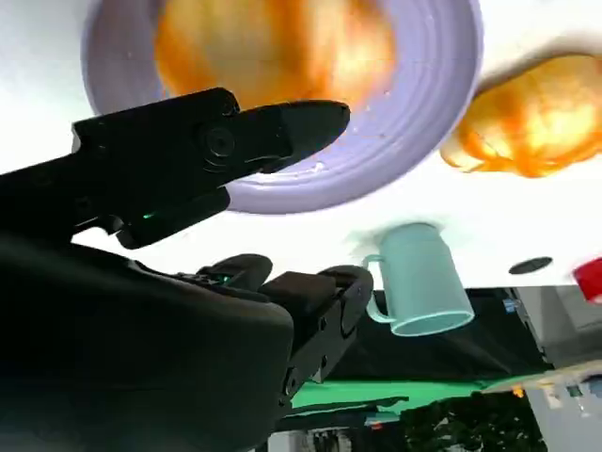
[request] I'm trying to figure out if point column 358, row 94 or point column 363, row 391 is closer to the camera. Which?
Options: point column 363, row 391 | point column 358, row 94
[reply] point column 358, row 94
[request] The plate at column 433, row 114 is how far from the camera?
Options: 1433 millimetres | 221 millimetres | 769 millimetres | 412 millimetres
[reply] 221 millimetres
[request] Identify the one closer to the camera: point column 443, row 416 or point column 538, row 141.
Options: point column 538, row 141 | point column 443, row 416
[reply] point column 538, row 141
